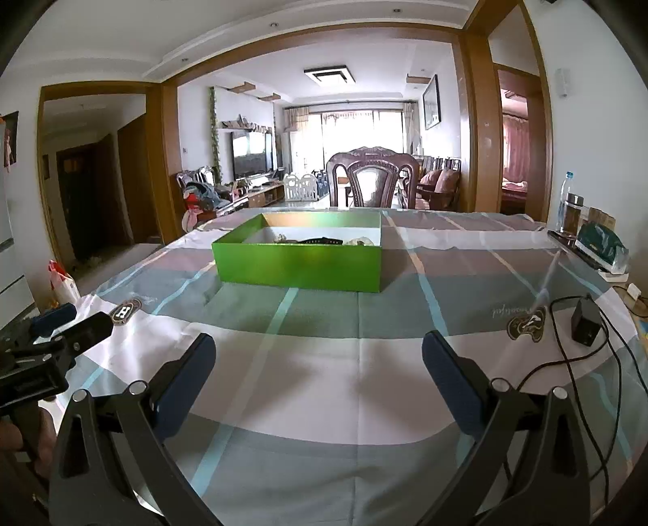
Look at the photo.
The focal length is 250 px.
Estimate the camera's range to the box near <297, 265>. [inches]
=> 14.5in
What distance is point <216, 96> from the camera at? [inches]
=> 130.2in
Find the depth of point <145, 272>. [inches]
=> 18.7in
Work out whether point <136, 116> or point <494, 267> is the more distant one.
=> Point <136, 116>
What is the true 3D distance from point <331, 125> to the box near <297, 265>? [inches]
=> 238.8in
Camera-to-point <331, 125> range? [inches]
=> 213.0in
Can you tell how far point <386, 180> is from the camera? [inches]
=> 43.3in
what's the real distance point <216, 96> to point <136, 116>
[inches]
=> 56.5in
